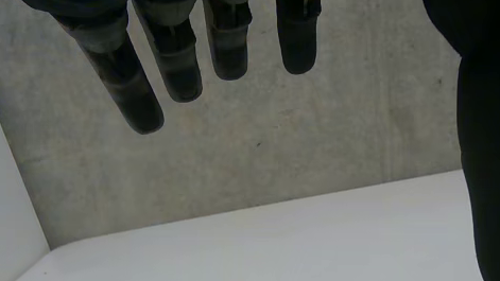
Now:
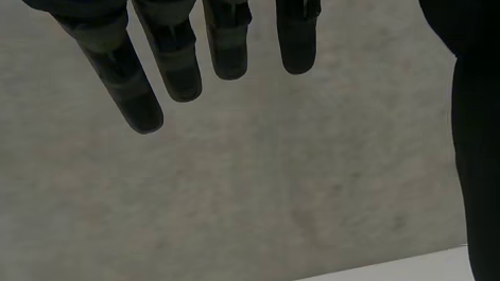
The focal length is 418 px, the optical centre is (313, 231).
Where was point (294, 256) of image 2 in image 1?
[391, 156]
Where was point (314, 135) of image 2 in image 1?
[417, 21]
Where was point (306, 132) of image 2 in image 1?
[408, 18]
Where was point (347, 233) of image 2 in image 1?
[447, 133]
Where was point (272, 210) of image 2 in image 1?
[370, 107]
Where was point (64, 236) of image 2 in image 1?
[168, 134]
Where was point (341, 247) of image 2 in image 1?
[439, 148]
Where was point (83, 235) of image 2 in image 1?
[185, 133]
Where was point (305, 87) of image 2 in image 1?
out of view
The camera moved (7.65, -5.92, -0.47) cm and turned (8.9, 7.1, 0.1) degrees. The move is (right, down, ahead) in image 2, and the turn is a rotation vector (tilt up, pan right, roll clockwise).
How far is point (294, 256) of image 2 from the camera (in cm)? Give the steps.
Match in image 1: (391, 156)
Lens distortion: small
Without the rotation = (391, 156) rotated by (-8.9, -7.1, -0.1) degrees = (337, 222)
Disparity in x = 337 - 294 = 43 px
Pixels from centre = 337 - 313 = 24 px
Depth = (focal length × move right - pixels from centre × move ahead) / disparity = (418 × 7.65 - 24 × (-0.47)) / 43 = (3197.7 - (-11.28)) / 43 = 3208.98 / 43 = 74.6 cm
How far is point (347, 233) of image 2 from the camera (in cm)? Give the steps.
Match in image 1: (447, 133)
Lens distortion: small
Without the rotation = (447, 133) rotated by (-8.9, -7.1, -0.1) degrees = (389, 201)
Disparity in x = 389 - 347 = 42 px
Pixels from centre = 389 - 313 = 76 px
Depth = (focal length × move right - pixels from centre × move ahead) / disparity = (418 × 7.65 - 76 × (-0.47)) / 42 = (3197.7 - (-35.72)) / 42 = 3233.42 / 42 = 77.0 cm
